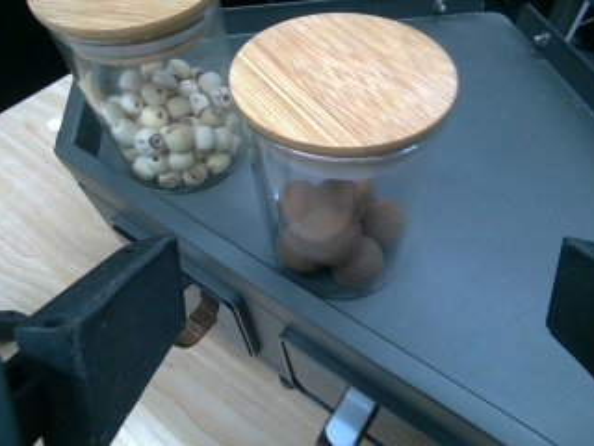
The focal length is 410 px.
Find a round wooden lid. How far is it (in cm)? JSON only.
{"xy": [91, 21], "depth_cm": 13.4}
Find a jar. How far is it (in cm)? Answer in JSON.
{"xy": [346, 80], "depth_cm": 11.7}
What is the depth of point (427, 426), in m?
0.147
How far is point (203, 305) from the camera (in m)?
0.232
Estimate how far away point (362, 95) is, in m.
0.112
